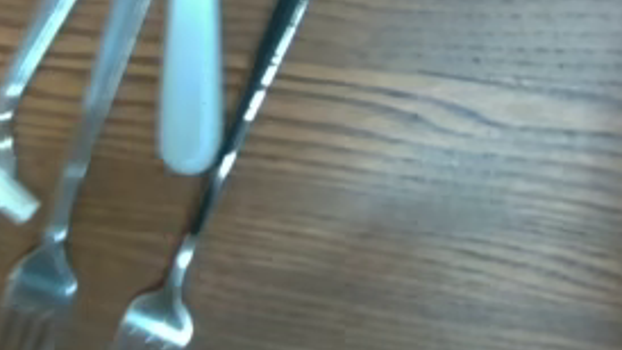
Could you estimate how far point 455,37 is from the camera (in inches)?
9.90

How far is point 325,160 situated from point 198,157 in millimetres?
44

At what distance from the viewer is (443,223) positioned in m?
0.254

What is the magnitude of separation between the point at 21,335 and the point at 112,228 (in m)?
0.054

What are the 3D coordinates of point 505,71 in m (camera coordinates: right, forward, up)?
(0.061, 0.252, 0.033)

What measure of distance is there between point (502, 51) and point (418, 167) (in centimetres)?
4.5

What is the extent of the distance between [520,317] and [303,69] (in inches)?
4.32

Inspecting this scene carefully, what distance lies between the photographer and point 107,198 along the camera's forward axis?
0.256 metres

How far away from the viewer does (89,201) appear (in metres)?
0.256

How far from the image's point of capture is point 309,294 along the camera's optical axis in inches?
10.08

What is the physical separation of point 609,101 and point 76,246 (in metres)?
0.185

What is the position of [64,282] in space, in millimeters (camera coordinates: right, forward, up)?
(-90, 257, -39)

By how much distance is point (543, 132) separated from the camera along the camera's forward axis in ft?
0.828

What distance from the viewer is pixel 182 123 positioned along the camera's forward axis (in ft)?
0.832

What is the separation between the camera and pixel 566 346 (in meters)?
0.255

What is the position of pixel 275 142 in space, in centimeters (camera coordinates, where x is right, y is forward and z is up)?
(-1.3, 25.4, 1.1)

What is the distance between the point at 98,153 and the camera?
255 millimetres

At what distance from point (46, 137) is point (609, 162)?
0.621 ft
